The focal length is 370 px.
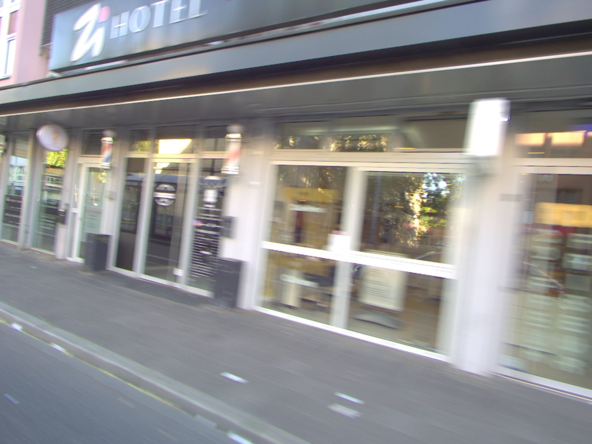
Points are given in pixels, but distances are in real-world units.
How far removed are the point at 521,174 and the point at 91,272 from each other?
7.35 metres

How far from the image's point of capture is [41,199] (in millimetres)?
9226

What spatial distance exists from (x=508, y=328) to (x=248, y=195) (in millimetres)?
3878

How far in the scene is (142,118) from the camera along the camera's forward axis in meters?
6.67

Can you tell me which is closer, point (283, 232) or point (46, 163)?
point (283, 232)

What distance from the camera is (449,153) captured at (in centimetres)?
449

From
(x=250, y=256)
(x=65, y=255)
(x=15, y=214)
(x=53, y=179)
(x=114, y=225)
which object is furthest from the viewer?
(x=53, y=179)

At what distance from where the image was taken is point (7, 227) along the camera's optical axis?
9954 mm

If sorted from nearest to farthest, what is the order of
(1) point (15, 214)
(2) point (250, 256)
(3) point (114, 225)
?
(2) point (250, 256) < (3) point (114, 225) < (1) point (15, 214)

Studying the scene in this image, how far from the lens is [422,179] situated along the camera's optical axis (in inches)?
183

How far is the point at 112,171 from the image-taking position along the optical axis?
7.54 m

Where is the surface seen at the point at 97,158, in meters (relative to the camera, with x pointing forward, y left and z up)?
(7.92, 4.37, 1.33)

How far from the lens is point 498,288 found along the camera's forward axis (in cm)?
413

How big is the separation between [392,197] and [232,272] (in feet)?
21.3

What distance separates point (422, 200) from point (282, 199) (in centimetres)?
542

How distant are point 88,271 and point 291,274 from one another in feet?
13.7

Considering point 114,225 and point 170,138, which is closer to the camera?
point 114,225

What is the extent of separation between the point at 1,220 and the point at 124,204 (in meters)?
5.06

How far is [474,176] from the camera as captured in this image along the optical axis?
14.3 ft

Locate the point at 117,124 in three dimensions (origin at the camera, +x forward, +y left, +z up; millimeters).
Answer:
(7414, 3652, 1911)

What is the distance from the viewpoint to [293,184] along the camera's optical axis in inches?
254

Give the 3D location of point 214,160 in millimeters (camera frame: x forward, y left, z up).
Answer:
(6394, 1439, 1036)

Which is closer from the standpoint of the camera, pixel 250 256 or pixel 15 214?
pixel 250 256
